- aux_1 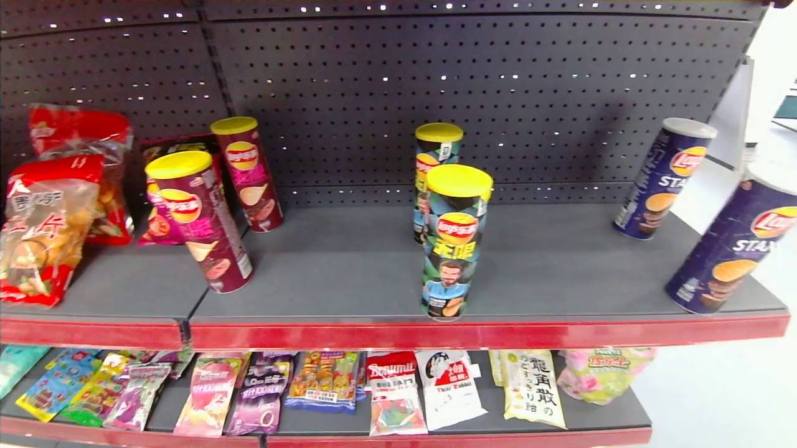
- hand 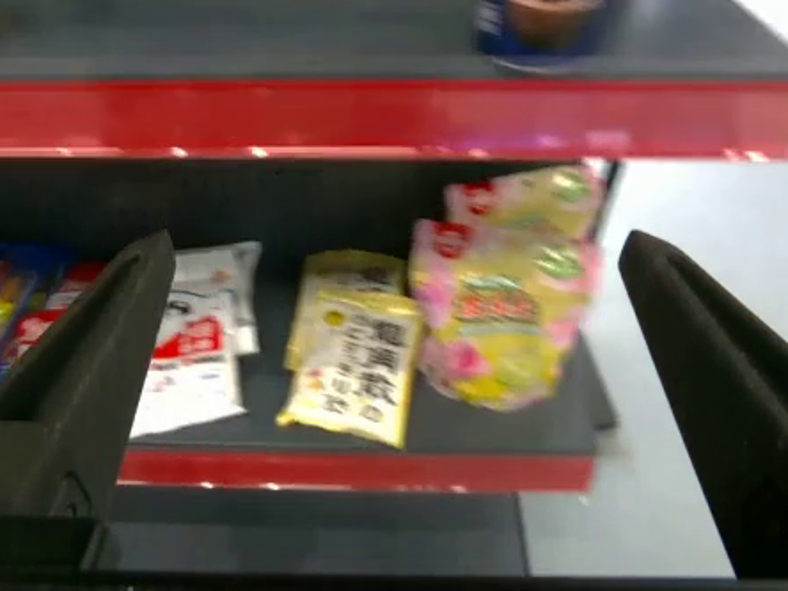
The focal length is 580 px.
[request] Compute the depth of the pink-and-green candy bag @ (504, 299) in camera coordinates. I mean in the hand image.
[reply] about 56.8cm
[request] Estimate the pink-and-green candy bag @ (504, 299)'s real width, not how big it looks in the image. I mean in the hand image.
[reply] about 15.3cm
